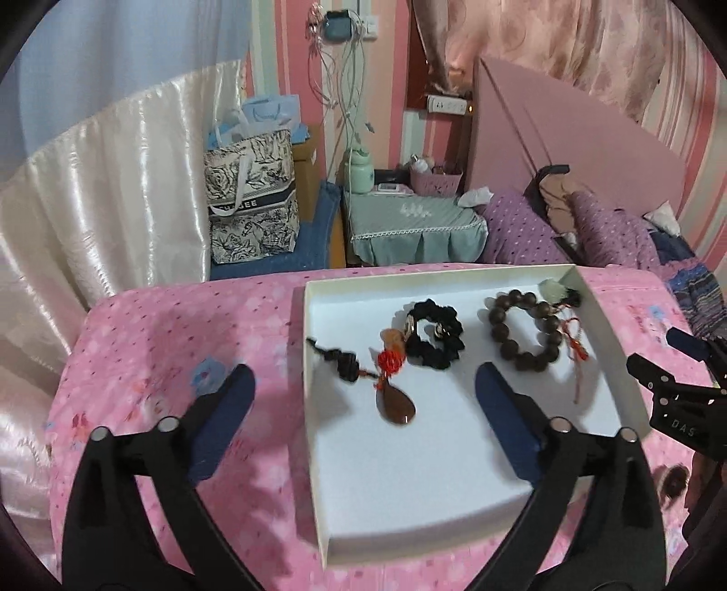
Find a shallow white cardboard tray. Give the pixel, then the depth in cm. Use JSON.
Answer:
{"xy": [314, 454], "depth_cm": 17.3}

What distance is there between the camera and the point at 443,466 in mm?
183

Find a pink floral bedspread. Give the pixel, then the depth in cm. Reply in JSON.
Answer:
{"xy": [181, 337], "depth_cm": 24.4}

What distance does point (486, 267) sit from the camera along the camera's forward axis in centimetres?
29.5

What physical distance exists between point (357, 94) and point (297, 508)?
1.059 m

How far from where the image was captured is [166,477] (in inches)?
1.76

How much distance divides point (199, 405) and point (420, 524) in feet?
0.602

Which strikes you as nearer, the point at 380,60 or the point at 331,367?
the point at 331,367

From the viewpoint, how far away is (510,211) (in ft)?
2.823

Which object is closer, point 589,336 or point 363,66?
point 589,336

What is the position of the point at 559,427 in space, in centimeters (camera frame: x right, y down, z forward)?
(5.9, 4.1, 6.2)

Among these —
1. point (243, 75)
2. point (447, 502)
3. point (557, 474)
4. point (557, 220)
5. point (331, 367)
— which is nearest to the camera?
point (557, 474)

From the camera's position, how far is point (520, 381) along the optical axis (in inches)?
8.93

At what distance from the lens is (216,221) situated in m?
0.644

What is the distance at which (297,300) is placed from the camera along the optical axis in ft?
0.921

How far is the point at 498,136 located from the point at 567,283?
0.781m

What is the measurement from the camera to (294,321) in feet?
0.871

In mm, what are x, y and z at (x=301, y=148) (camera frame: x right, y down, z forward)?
(-172, -397, 703)

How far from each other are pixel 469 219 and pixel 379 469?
35.07 inches
